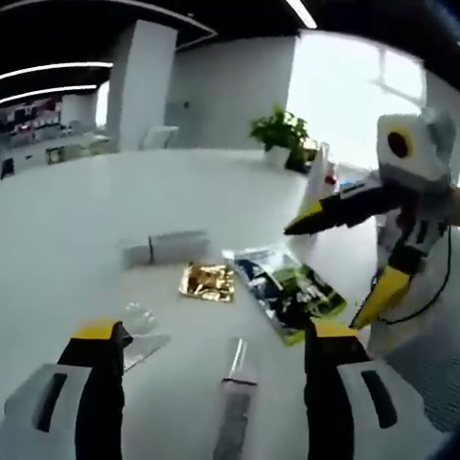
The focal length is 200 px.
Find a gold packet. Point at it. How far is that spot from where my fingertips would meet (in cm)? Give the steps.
Where the fingertips would meet: pixel (203, 315), depth ≈ 12.4 cm
Gold packet: pixel (208, 281), depth ≈ 23.9 cm
Forward = object depth − fingertip depth = 23.9 − 12.4 = 11.5 cm
Right of the fingertips ≈ 0.4 cm
Down from the fingertips ≈ 0.3 cm
Distance = √(forward² + right² + down²) = √(11.5² + 0.4² + 0.3²) = 11.5 cm
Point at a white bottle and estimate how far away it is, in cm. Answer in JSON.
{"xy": [319, 177], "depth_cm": 27.8}
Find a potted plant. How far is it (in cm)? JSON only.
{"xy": [283, 129], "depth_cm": 93.7}
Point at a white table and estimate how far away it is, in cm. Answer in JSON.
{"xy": [52, 240], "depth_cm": 25.7}
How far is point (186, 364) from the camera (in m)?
0.147
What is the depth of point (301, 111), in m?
1.956
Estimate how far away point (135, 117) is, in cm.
226.4
